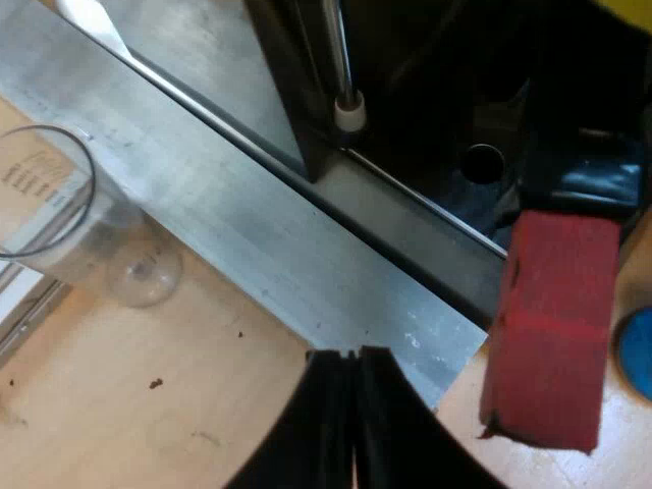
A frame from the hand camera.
[request] Where along the depth axis is point column 129, row 290, counting from the camera (millimetres)? Reply in plain English.
[reply] That's 293 mm.
[request] Let me know the depth of the pale wooden tabletop at pixel column 183, row 408. (Unit: millimetres) Reply in plain English.
[reply] Close to 311 mm.
[request] Checking: how far is point column 259, row 281 from my camera right now (millimetres)? Reply in plain English.
[reply] It's about 273 mm away.
